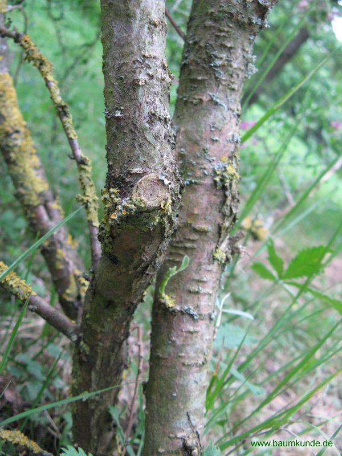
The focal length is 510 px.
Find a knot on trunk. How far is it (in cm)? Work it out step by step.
Pixel: (150, 191)
Edges: (131, 196), (167, 186)
Span in pixels = √((167 − 131)² + (196 − 186)²) = 37 px
Physical span ≈ 2.6 cm
Depth = focal length × physical span ÷ span in pixels = 510 × 2.6 ÷ 37 = 35.8 cm
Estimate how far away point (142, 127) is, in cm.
36.9
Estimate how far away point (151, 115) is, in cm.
37.1
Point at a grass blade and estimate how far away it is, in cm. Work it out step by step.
Pixel: (284, 99)
Edges: (241, 141), (338, 49)
Span in pixels = √((338 − 241)² + (141 − 49)²) = 134 px
Physical span ≈ 12.1 cm
Depth = focal length × physical span ÷ span in pixels = 510 × 12.1 ÷ 134 = 46.1 cm
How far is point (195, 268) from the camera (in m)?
0.45
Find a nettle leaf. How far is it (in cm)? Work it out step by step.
Pixel: (305, 263)
Edges: (283, 278), (325, 249)
Span in pixels = √((325 − 283)² + (278 − 249)²) = 51 px
Physical span ≈ 5.2 cm
Depth = focal length × physical span ÷ span in pixels = 510 × 5.2 ÷ 51 = 52.0 cm
